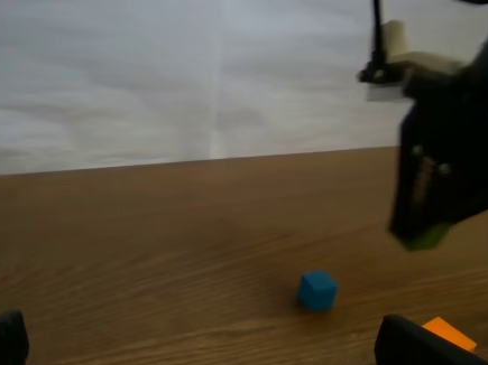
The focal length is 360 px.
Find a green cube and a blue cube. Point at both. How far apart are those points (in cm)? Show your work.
Green cube: pixel (426, 236), depth ≈ 25.9 cm
Blue cube: pixel (318, 290), depth ≈ 35.1 cm
Difference in the image plane ≈ 7.7 cm
Depth difference = 35.1 − 25.9 = 9.2 cm
Total distance = √(difference in the image plane² + depth difference²) = √(7.7² + 9.2²) = 12.0 cm
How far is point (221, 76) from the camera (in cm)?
62.1
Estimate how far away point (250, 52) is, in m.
0.614
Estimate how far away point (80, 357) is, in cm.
29.9
